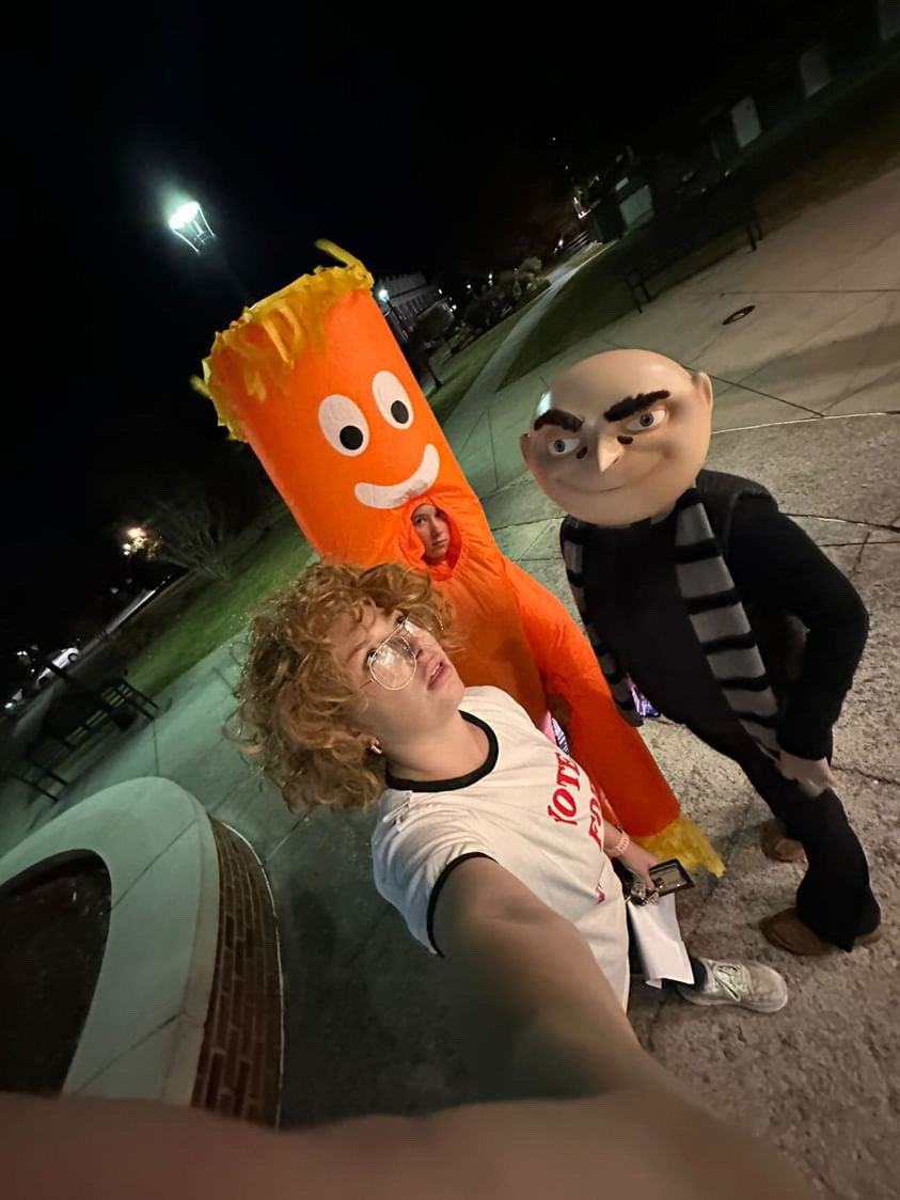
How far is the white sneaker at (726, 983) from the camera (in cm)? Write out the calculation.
Edges: (677, 986), (788, 1001)
Actual span across the line of sight ~ 32.8 cm
Span in the image = sqrt((788 - 677)**2 + (1001 - 986)**2) = 112 px
Focal length ~ 620 px
Distance = focal length * actual span / span in the image = 620 * 32.8 / 112 = 181.6 cm
